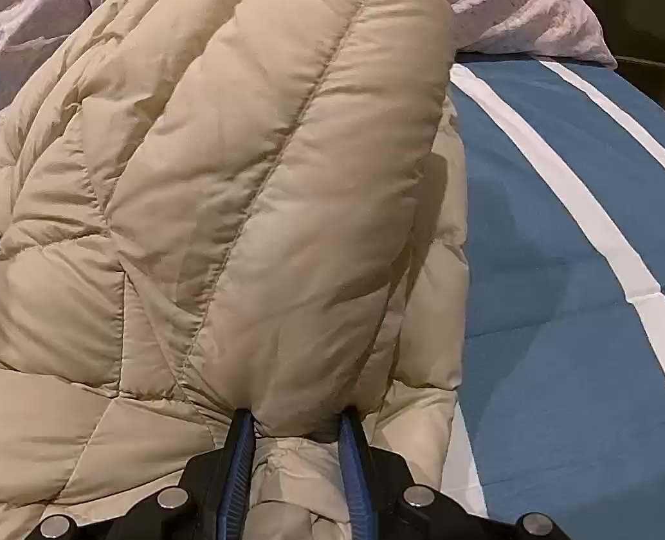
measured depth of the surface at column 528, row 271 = 170 millimetres
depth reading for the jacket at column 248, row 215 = 97 millimetres
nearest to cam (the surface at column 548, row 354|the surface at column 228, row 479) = the surface at column 228, row 479
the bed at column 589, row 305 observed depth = 153 millimetres
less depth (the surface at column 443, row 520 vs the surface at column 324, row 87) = the surface at column 443, row 520
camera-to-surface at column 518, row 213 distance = 195 millimetres
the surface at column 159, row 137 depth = 99 millimetres
